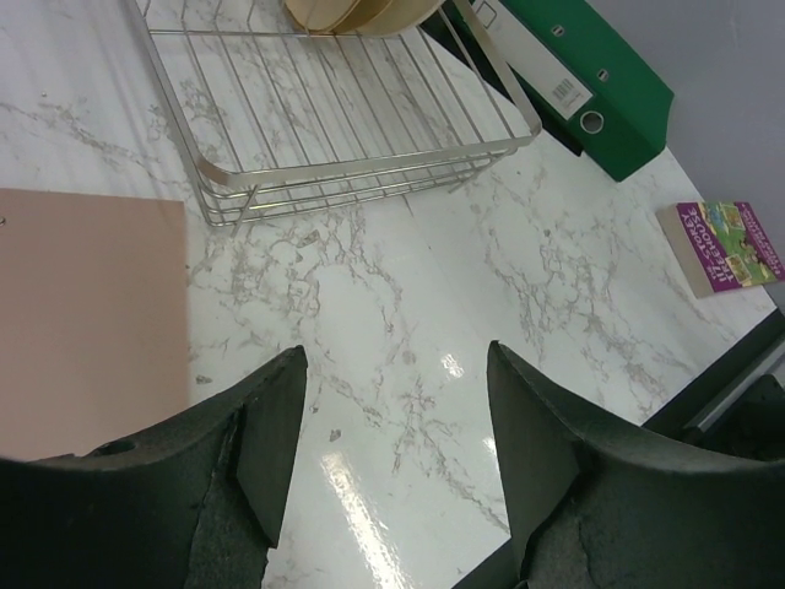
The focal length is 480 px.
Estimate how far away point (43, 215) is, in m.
0.318
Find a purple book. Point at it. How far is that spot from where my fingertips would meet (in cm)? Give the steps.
Where the fingertips would meet: at (393, 356), depth ~ 14.9 cm
Purple book: at (720, 244), depth ~ 65.2 cm
Forward = object depth - fingertip depth = 65.2 - 14.9 = 50.3 cm
Right of the fingertips ~ 44.2 cm
Down from the fingertips ~ -8.9 cm
Distance = sqrt(forward**2 + right**2 + down**2) = sqrt(50.3**2 + 44.2**2 + (-8.9)**2) = 67.5 cm
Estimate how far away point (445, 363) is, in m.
0.430
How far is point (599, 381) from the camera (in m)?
0.498
